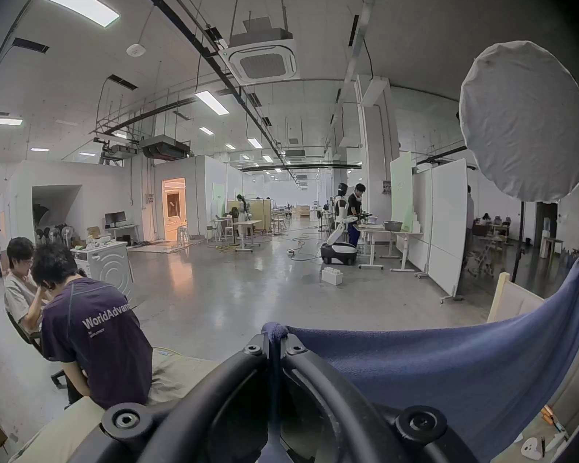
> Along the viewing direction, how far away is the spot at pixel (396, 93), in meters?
Around 5.291 meters
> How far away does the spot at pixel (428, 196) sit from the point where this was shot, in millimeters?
Around 2940 millimeters
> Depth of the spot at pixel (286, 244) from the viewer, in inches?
Around 227.9 inches
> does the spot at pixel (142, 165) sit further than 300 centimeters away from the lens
Yes
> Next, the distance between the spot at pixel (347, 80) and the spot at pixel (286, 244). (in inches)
Around 180.7 inches
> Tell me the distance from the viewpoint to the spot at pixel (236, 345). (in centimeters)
Around 160.5 centimeters
